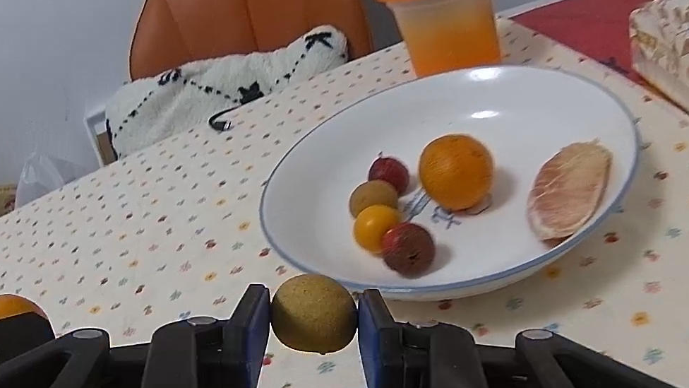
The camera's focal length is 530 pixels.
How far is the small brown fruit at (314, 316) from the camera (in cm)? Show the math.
True span: about 2.0 cm
Edge pixels: (314, 274), (314, 352)
Span in the image = 352 - 274 = 78 px
Distance = focal length * true span / span in the image = 530 * 2.0 / 78 = 13.6 cm
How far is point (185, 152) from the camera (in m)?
0.501
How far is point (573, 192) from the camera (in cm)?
21.7
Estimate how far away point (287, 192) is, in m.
0.301
